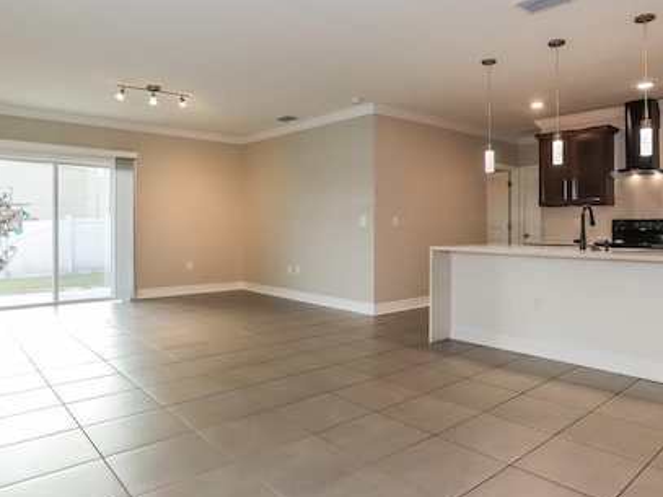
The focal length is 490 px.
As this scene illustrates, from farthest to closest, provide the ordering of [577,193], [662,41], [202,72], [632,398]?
1. [577,193]
2. [202,72]
3. [662,41]
4. [632,398]

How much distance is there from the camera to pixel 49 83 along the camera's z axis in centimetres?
562

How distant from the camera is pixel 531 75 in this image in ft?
15.6

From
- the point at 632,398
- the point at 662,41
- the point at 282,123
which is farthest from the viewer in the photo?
the point at 282,123

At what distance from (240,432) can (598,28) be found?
3.82 m

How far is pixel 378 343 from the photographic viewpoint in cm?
479

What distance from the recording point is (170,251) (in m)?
8.15

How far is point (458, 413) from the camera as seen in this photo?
301cm

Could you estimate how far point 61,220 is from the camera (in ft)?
24.0

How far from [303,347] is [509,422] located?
2269 mm

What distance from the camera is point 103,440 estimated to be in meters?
2.83

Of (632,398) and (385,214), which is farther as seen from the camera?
(385,214)

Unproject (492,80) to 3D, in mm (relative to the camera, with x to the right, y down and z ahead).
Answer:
(1717, -1779, 4947)

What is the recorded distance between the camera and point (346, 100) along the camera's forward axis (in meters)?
5.97

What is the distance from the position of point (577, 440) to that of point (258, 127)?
6.58 metres

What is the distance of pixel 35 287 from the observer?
728 centimetres

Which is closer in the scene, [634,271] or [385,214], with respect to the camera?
[634,271]

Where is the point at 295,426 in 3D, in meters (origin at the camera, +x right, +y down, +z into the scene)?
(-0.19, 1.03, 2.92)

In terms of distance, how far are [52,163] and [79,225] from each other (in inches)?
37.1

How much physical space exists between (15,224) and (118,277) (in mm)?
1471

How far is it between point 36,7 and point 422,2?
271cm

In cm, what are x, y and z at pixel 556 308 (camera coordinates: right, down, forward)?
(192, 51, 401)

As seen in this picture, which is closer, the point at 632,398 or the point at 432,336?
the point at 632,398
